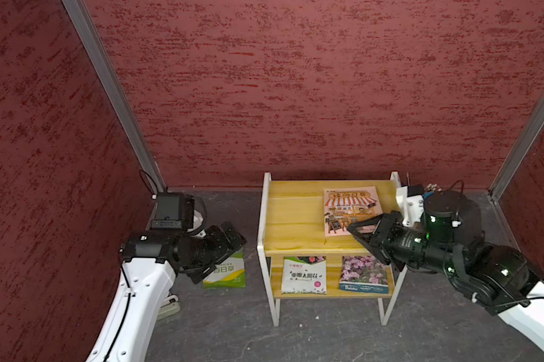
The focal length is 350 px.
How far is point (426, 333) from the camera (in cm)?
91.2
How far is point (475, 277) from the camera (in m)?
0.456
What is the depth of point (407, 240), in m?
0.546
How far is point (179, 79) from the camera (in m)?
0.952
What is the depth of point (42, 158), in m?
0.725
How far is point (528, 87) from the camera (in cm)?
97.8
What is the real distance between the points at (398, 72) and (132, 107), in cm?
75.9
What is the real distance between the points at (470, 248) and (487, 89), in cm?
70.5
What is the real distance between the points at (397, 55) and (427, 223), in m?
0.602
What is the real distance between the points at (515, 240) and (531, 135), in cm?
33.8
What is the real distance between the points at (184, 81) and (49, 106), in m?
0.327
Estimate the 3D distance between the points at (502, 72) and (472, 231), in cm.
70.0
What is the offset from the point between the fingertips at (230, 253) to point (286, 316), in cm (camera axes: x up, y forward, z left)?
-18.1, 14.4, -11.7
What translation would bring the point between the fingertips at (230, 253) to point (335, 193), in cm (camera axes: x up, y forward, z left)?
13.4, -3.7, -23.7
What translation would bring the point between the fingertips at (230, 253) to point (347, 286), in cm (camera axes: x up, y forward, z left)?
-7.6, 1.3, -26.7
